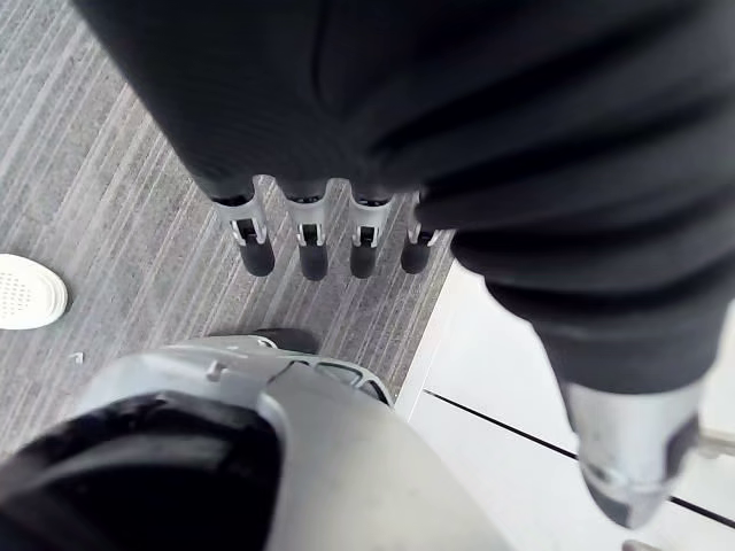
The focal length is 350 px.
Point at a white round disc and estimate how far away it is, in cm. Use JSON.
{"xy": [25, 293], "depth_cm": 47.2}
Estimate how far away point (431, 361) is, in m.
0.549
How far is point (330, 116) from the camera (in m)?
0.067
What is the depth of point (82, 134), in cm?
52.7
